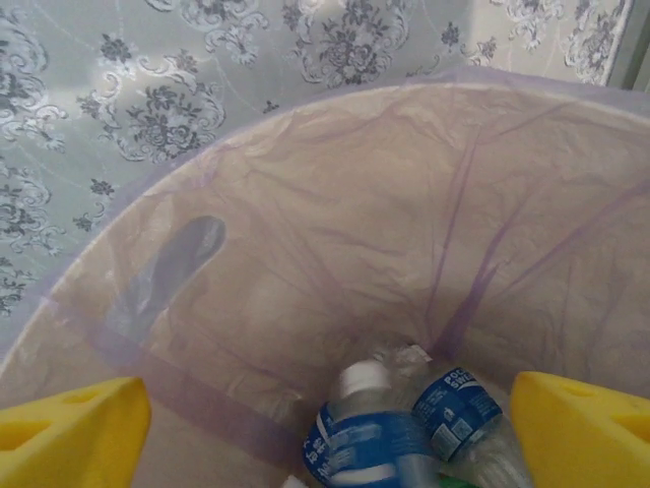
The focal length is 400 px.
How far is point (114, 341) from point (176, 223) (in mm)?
62

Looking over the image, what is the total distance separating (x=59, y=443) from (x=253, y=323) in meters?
0.195

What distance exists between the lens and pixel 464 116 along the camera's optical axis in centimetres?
17.4

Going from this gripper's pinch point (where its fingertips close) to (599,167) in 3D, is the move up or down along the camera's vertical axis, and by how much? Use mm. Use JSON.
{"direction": "up", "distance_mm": 65}

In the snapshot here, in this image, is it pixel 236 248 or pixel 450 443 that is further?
pixel 450 443

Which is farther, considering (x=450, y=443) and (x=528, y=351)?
(x=450, y=443)

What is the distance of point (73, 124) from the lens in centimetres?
21.2

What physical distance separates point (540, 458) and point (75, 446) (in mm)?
91

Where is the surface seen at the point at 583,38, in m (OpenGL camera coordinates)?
(0.172, 0.138, -0.262)

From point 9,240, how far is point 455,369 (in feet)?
1.115

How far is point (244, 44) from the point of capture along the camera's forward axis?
20.7 cm

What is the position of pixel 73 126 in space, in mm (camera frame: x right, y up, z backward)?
(-137, 64, -212)

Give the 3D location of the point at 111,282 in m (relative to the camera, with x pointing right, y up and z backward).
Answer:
(-0.098, -0.017, -0.179)

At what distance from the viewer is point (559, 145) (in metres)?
0.157

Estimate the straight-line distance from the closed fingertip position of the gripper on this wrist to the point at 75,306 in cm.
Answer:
13.1

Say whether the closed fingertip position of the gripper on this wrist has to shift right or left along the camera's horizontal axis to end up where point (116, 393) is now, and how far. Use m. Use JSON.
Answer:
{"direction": "left", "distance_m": 0.044}

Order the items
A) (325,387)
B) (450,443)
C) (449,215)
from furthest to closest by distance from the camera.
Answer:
(325,387)
(450,443)
(449,215)

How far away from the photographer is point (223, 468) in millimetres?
260

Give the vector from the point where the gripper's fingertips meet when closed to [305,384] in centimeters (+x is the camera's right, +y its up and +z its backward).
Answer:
(-1.8, -7.9, -23.1)

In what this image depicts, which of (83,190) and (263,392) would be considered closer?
(83,190)

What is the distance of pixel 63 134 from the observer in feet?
0.701

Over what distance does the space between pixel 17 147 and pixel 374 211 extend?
0.656 ft

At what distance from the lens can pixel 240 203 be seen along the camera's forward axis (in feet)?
0.696

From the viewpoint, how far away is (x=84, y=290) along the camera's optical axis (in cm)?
17.0

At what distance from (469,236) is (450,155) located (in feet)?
0.195

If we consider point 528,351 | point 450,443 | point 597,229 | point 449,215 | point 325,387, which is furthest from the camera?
point 325,387

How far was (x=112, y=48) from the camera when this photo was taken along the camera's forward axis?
191 millimetres
